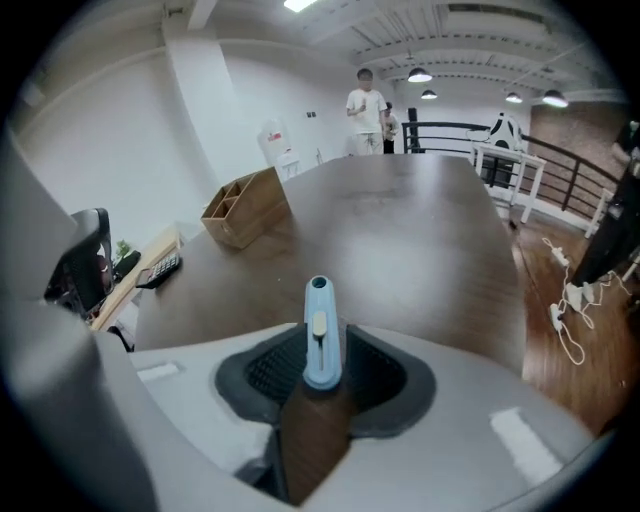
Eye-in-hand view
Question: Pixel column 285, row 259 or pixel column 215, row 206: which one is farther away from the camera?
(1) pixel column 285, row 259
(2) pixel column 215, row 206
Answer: 2

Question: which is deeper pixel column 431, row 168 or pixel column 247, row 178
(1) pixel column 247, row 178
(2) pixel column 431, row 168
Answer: 2

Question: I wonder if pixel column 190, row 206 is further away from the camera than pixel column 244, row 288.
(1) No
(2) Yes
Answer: 2

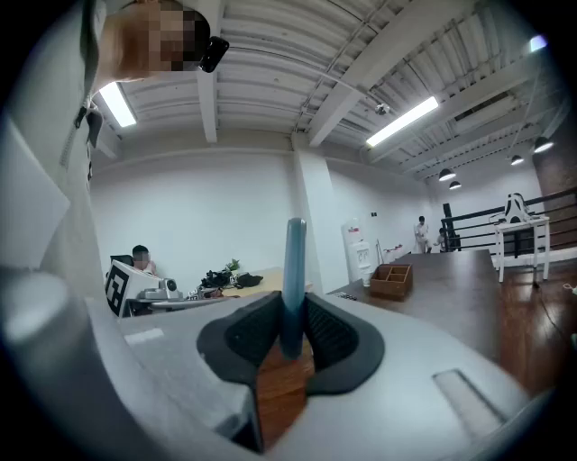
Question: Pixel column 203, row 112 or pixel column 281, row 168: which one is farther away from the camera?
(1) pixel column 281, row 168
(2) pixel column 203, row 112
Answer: 1

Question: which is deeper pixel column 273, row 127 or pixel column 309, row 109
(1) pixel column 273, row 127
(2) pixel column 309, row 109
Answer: 1

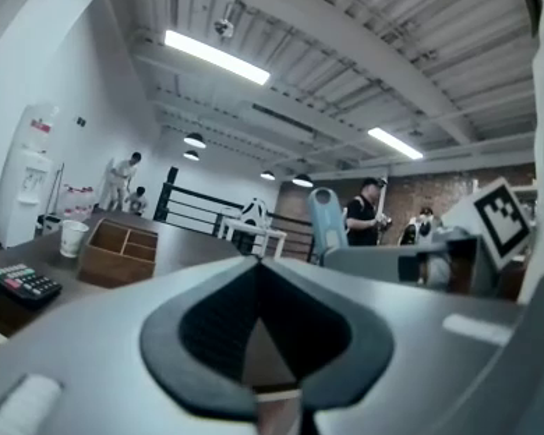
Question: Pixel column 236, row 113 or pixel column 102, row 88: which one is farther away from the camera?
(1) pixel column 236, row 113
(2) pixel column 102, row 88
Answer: 1

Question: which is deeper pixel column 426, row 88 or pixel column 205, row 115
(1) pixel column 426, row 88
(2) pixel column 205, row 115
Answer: 2

